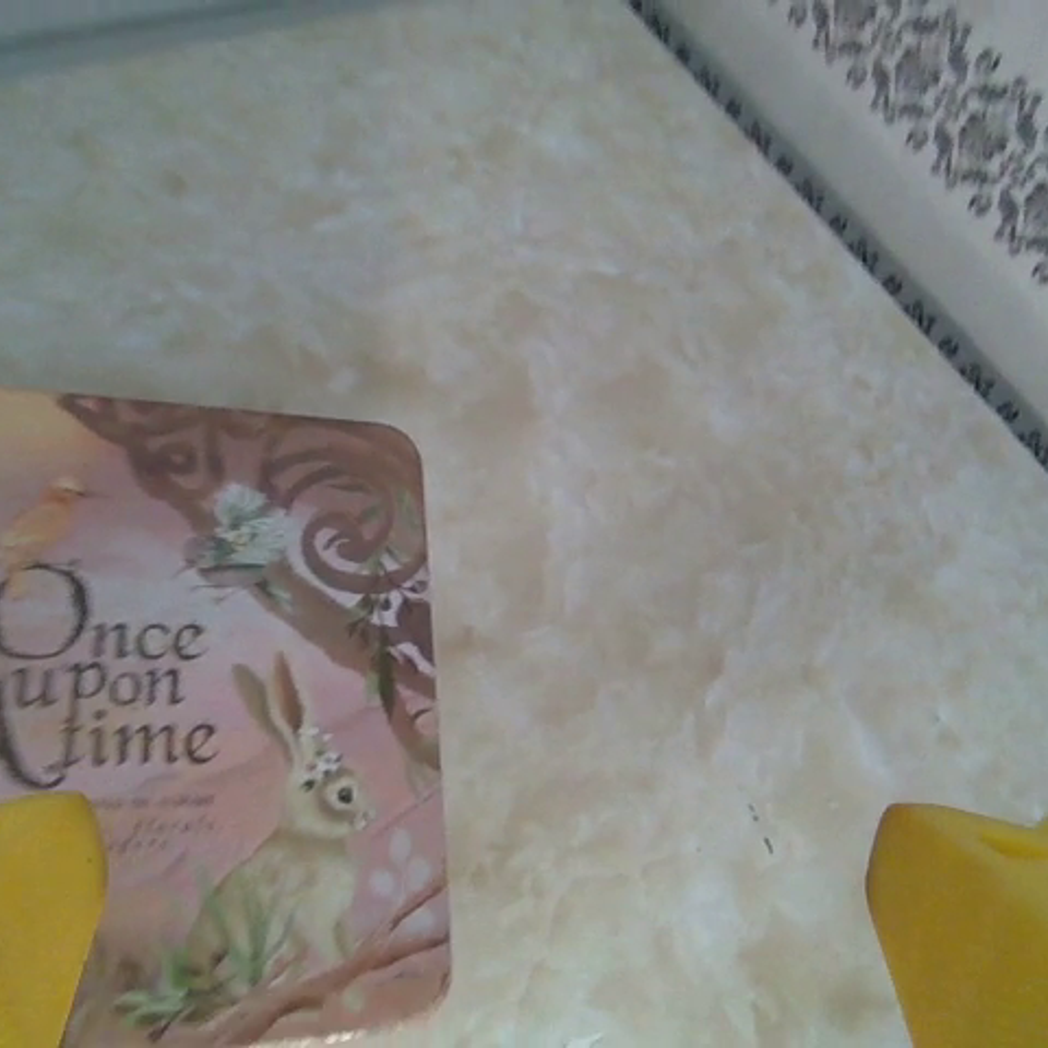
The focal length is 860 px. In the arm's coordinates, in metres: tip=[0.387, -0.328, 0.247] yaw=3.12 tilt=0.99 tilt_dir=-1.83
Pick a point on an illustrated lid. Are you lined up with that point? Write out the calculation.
Illustrated lid: pixel (123, 699)
Spot straight below the gripper: (291, 929)
Offset right in the image: about -0.049 m
Offset up in the image: about 0.054 m
Image right, in the arm's axes = (cos(yaw), sin(yaw)) = (cos(3.12), sin(3.12)) = (-1.000, 0.022)
Image up, in the arm's axes = (-sin(yaw), cos(yaw)) = (-0.022, -1.000)
Move = offset right * image right + offset up * image up = -0.049 * (-1.000, 0.022) + 0.054 * (-0.022, -1.000) = (0.048, -0.055) m
Goal = tip + move = (0.387, -0.328) + (0.048, -0.055) = (0.435, -0.383) m
Length of the move = sqrt(0.048^2 + (-0.055)^2) = 0.073 m
Lined up (within 0.02 m)? 0.073 >= 0.02, so no
